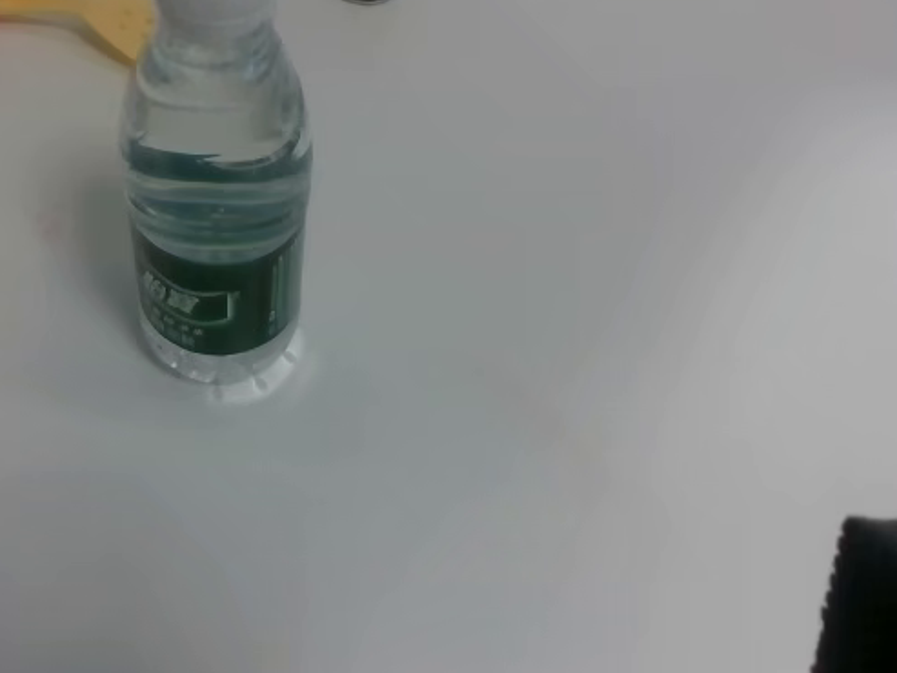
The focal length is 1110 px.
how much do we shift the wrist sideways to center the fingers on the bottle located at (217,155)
From here, 4.1 cm to the left.
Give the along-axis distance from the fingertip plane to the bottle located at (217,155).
Roughly 21.8 cm ahead of the tips.
